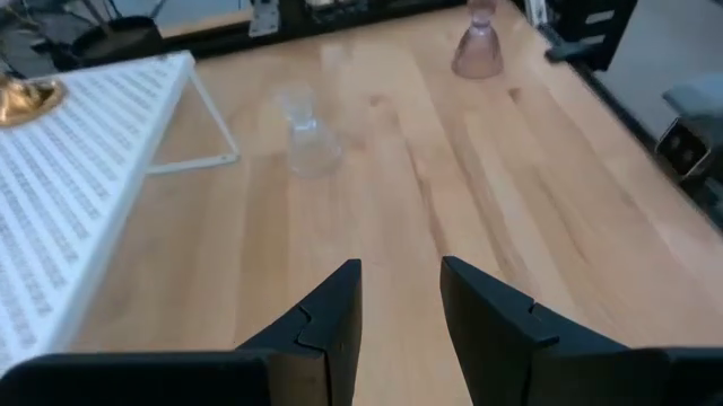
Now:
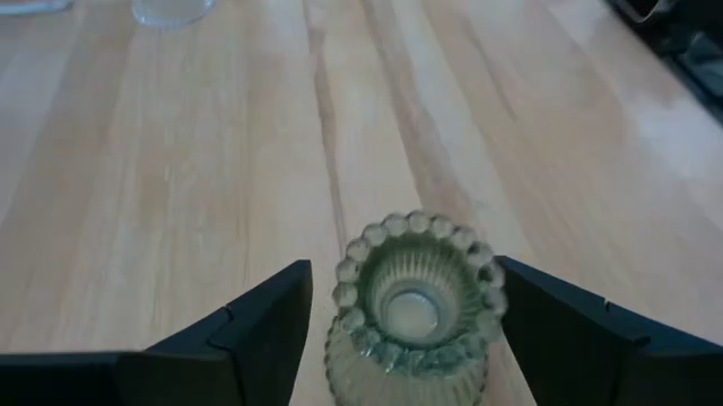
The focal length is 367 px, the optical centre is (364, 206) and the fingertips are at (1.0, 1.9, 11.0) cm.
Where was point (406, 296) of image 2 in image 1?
out of view
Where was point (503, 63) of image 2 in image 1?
[572, 212]
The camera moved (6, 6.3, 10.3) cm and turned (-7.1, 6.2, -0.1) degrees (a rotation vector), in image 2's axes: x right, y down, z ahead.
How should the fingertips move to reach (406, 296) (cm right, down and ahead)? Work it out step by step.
In image 1: out of view, so can't triangulate
Depth ≈ 9.3 cm
Right of the camera = (x - centre x) · depth / focal length = (406 - 364) · 9.3 / 367 = 1.1 cm
Down from the camera = (y - centre y) · depth / focal length = (296 - 206) · 9.3 / 367 = 2.3 cm
From the fingertips = (right, down, depth) - fingertips = (1.1, 2.3, 9.3) - (1.0, 1.9, 11.0) = (0.1, 0.4, -1.7) cm
If I closed now, would that point be between the fingertips? yes
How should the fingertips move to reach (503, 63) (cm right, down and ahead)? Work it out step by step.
In image 1: (572, 212)
Lens distortion: small
With the camera's turn undone = (572, 212) rotated by (7.1, -6.2, 0.1) degrees = (523, 168)
Disparity in y = 168 - 63 = 105 px
Pixels from centre = 168 - 206 = -38 px
Depth = (focal length · move down - pixels from centre · move ahead) / disparity = (367 · 6.3 - (-38) · 10.3) / 105 = (2312.1 - (-391.4)) / 105 = 2703.5 / 105 = 25.7 cm
Right of the camera = (x - centre x) · depth / focal length = (503 - 364) · 25.7 / 367 = 9.7 cm
Down from the camera = (y - centre y) · depth / focal length = (63 - 206) · 25.7 / 367 = -10.0 cm
From the fingertips = (right, down, depth) - fingertips = (9.7, -10.0, 25.7) - (1.0, 1.9, 11.0) = (8.7, -11.9, 14.7) cm
If I closed now, would that point be between the fingertips? no
